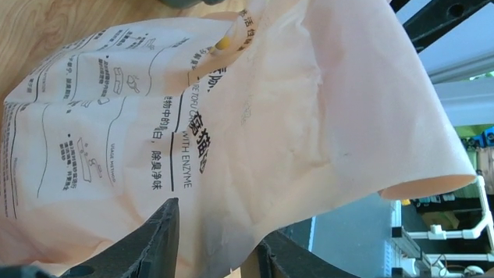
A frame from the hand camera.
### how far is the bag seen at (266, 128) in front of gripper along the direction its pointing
Close to 1 cm.

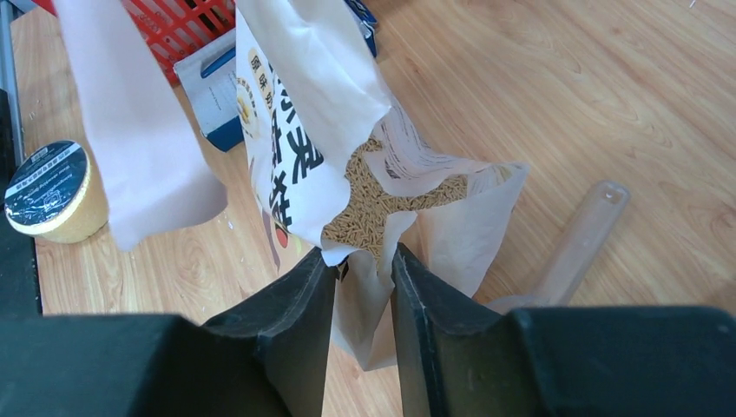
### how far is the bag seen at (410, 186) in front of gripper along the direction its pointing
Close to 1 cm.

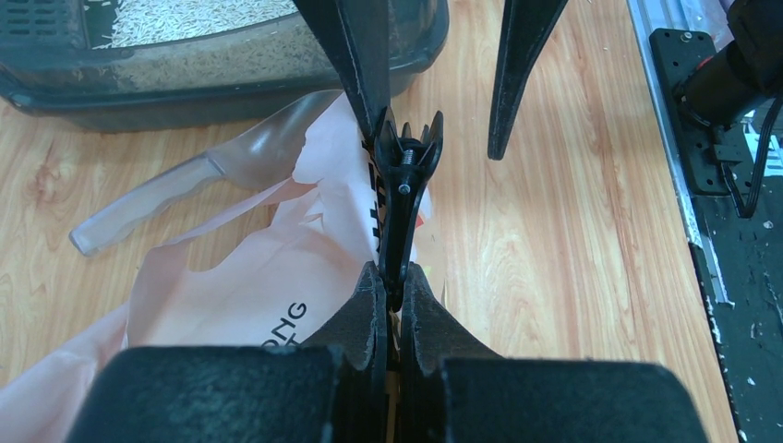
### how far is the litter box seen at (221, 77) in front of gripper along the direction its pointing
Close to 18 cm.

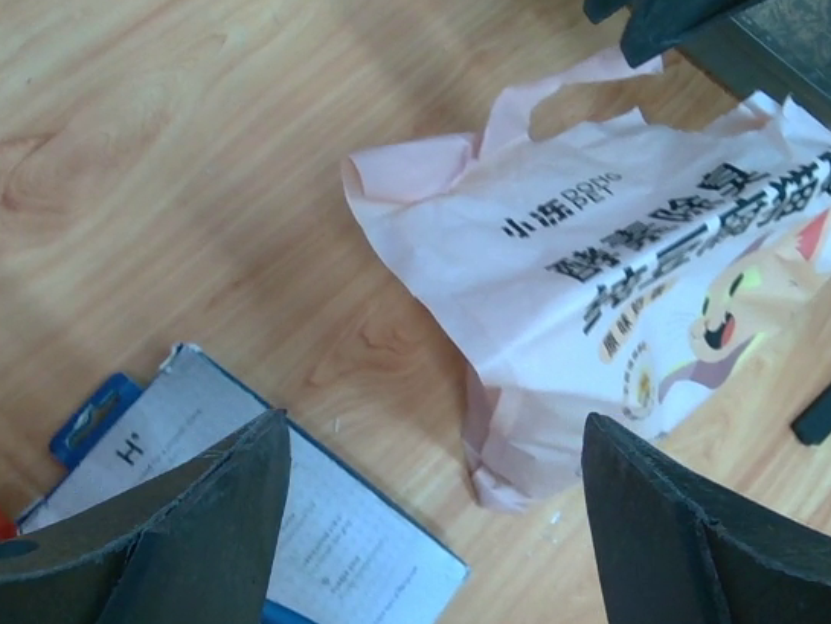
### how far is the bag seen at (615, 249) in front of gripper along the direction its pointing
Close to 10 cm.

